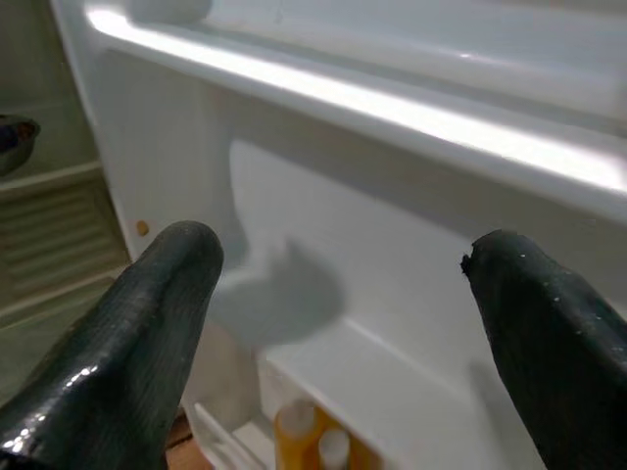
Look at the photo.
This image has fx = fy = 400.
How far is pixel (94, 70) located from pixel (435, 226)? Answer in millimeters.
218 mm
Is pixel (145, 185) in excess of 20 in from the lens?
No
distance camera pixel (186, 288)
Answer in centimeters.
7.9 cm
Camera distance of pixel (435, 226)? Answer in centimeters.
23.4 cm
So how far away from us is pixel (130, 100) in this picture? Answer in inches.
9.8 in
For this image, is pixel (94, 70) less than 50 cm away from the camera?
Yes
